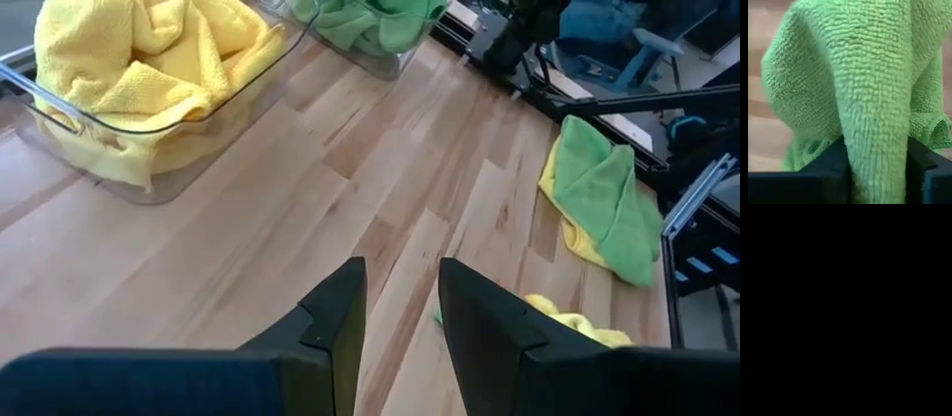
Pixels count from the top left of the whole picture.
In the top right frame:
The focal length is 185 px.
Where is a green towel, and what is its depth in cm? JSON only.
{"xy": [864, 74], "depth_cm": 6.4}
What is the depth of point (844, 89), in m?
0.066
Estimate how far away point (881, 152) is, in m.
0.064
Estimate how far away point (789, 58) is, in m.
0.082
